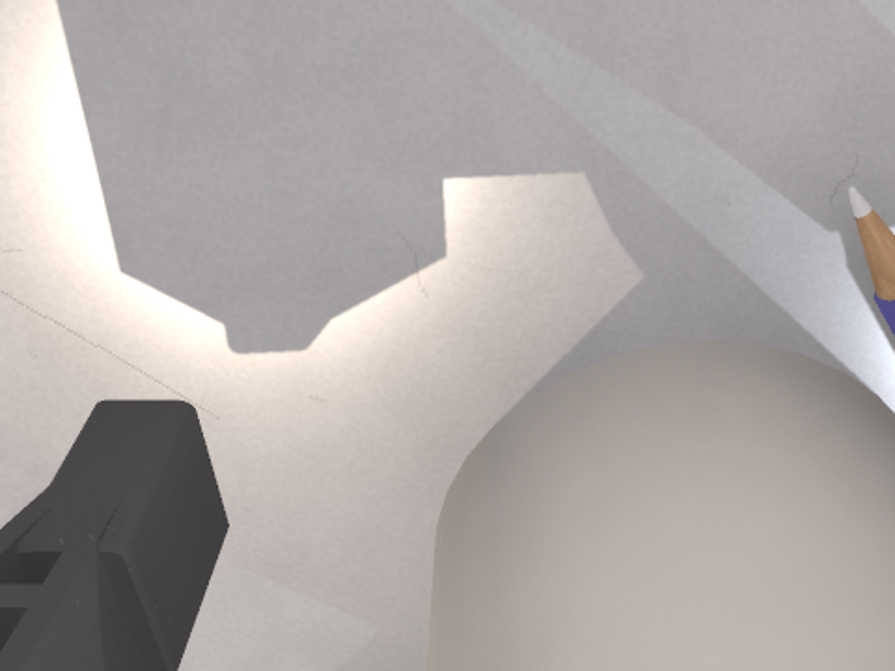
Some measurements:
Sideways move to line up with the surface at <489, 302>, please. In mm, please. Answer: Left 20 mm.
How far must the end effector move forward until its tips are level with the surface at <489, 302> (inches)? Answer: 1.1 in.
